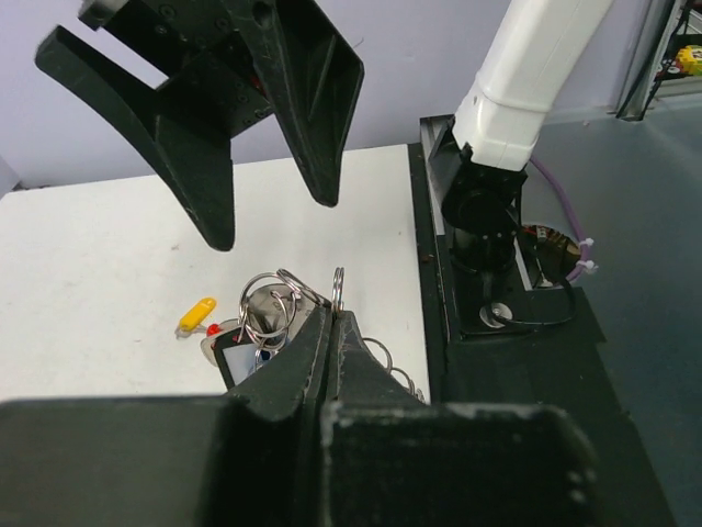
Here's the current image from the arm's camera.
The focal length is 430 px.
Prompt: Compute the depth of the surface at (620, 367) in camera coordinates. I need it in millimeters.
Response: Looks like 370 mm.

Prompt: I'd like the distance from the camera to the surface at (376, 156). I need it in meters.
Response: 0.64 m.

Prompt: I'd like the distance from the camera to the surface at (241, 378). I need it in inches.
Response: Roughly 7 in from the viewpoint.

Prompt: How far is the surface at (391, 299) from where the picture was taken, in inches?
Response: The surface at (391, 299) sits about 18 in away.

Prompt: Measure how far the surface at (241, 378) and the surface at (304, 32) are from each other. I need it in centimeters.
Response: They're about 15 cm apart.

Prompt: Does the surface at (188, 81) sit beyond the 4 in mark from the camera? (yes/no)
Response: Yes

